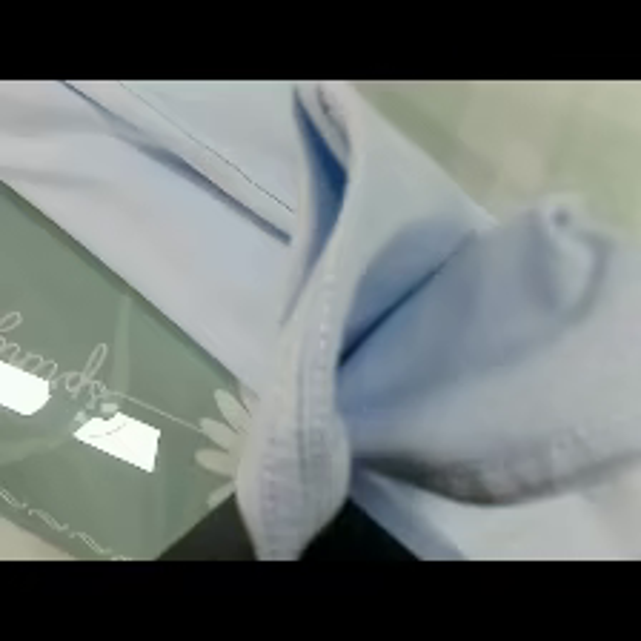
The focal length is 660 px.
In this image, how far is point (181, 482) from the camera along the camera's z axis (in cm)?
41.5

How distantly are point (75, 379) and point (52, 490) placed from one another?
8.9cm

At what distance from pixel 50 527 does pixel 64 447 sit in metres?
0.07

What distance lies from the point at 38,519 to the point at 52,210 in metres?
0.22

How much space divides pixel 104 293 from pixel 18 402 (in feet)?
0.36

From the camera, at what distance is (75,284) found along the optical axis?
1.327 ft

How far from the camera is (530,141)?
301 mm

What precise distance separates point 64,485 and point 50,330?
0.360ft

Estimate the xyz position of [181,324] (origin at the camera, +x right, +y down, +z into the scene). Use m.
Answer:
(-0.056, -0.019, 0.383)

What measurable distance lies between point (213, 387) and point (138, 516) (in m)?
0.11

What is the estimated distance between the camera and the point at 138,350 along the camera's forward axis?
40.1 cm

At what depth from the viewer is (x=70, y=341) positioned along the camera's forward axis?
1.374 ft

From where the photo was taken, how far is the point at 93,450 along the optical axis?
436 mm

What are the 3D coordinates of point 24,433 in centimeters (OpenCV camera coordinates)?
(-17.5, 5.3, 45.2)

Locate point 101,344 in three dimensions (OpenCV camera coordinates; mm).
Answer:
(-110, -7, 411)

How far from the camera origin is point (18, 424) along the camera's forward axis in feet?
1.48

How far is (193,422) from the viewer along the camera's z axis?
1.316 ft

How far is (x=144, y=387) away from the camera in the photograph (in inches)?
16.04
